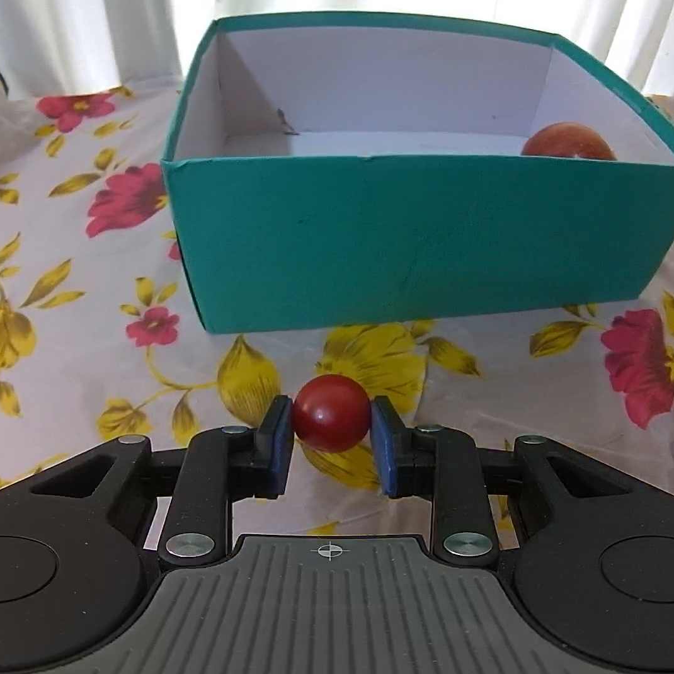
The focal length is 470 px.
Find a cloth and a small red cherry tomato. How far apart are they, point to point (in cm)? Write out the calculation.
Cloth: pixel (10, 317), depth ≈ 25.0 cm
Small red cherry tomato: pixel (332, 414), depth ≈ 13.4 cm
Difference across the image ≈ 20.4 cm
Depth difference = 25.0 − 13.4 = 11.6 cm
Total distance = √(difference across the image² + depth difference²) = √(20.4² + 11.6²) = 23.5 cm
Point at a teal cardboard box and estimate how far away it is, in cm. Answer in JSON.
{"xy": [346, 172], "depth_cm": 17.5}
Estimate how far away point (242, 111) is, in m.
0.360
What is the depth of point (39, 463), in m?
0.192
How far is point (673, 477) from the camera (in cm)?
18.6
